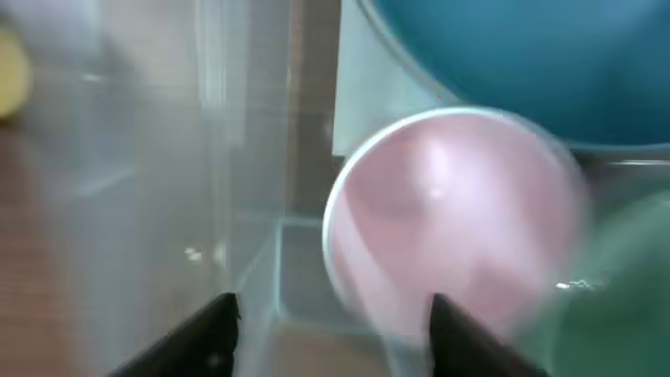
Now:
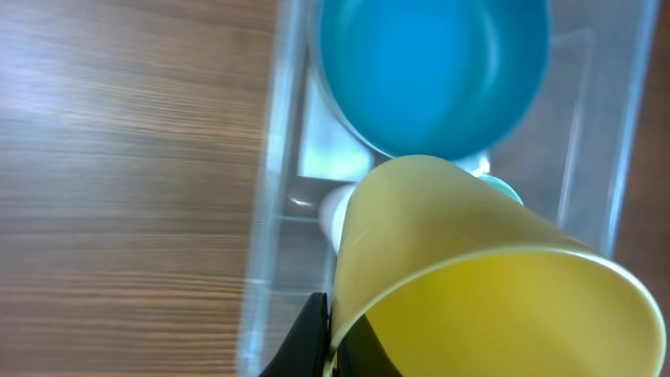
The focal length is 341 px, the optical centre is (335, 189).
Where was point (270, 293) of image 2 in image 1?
[292, 320]
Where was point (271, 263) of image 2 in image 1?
[290, 281]
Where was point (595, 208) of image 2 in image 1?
out of view
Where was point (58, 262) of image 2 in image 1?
[17, 270]
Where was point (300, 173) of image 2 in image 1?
[329, 144]
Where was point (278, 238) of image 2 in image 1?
[299, 247]
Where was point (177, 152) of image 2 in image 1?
[128, 119]
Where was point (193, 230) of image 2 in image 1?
[172, 235]
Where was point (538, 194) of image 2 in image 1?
out of view
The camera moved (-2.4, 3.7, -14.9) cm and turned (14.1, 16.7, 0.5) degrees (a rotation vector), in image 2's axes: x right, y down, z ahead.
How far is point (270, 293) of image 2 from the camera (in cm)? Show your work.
Match in image 1: (292, 320)
Lens distortion: small
Without the rotation = (292, 320) rotated by (-14.1, -16.7, -0.5) degrees = (170, 449)
Disparity in y = 449 - 293 = 156 px
Pixels from centre = 449 - 189 = 260 px
Depth = (focal length * move down - pixels from centre * move ahead) / disparity = (341 * 3.7 - 260 * (-14.9)) / 156 = (1261.7 - (-3874)) / 156 = 5135.7 / 156 = 32.9 cm
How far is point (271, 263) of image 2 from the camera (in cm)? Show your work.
Match in image 1: (290, 281)
Lens distortion: small
Without the rotation = (290, 281) rotated by (-14.1, -16.7, -0.5) degrees = (171, 395)
Disparity in y = 395 - 263 = 132 px
Pixels from centre = 395 - 189 = 206 px
Depth = (focal length * move down - pixels from centre * move ahead) / disparity = (341 * 3.7 - 206 * (-14.9)) / 132 = (1261.7 - (-3069.4)) / 132 = 4331.1 / 132 = 32.8 cm
